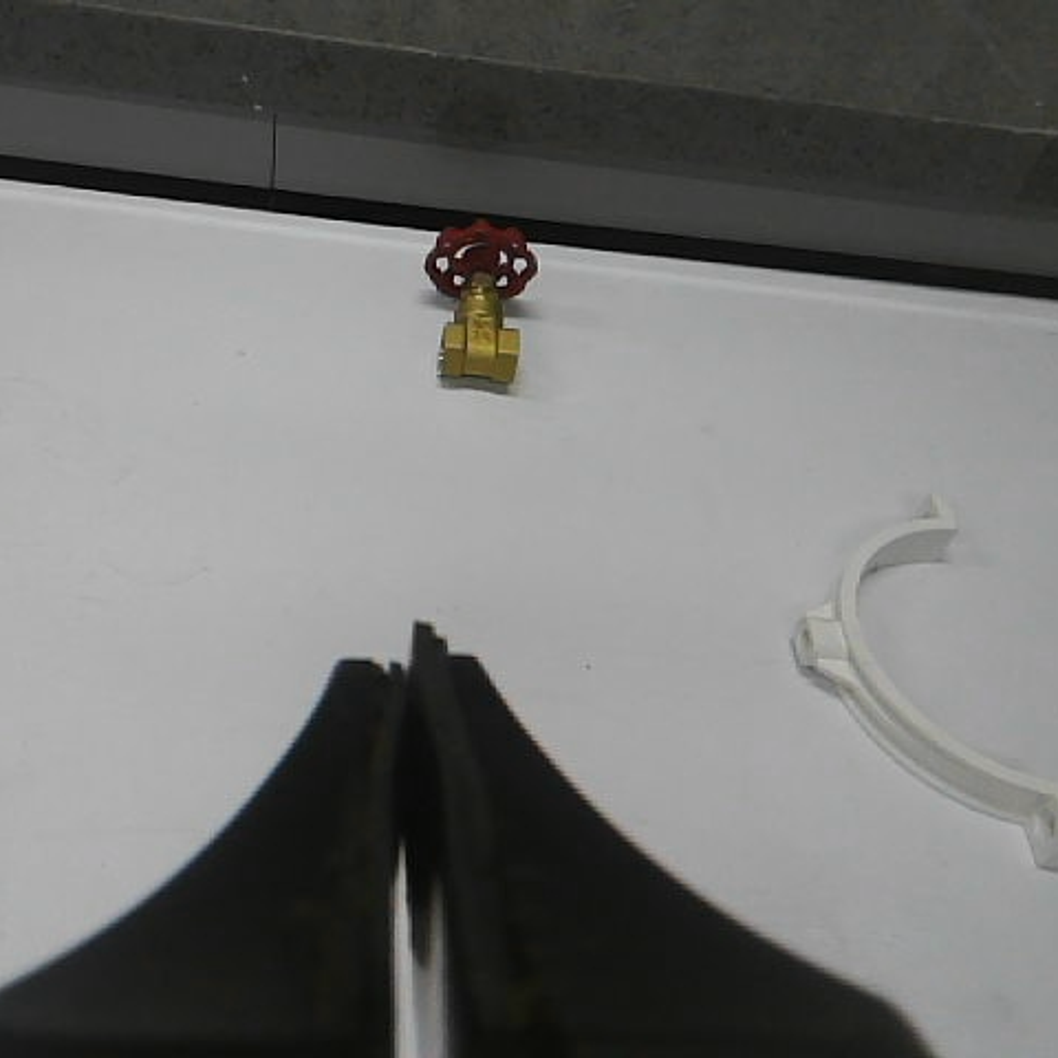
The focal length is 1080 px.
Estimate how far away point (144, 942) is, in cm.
6.6
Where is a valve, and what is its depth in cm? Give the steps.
Pixel: (481, 263)
Edge pixels: (469, 376), (486, 221)
Size in pixels = √((486 - 469)² + (376 - 221)²) = 156 px
Real size ≈ 7.1 cm
Depth = focal length · real size / size in pixels = 1080 · 7.1 / 156 = 49.2 cm
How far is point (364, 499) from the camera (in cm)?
43.4
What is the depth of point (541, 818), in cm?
8.4
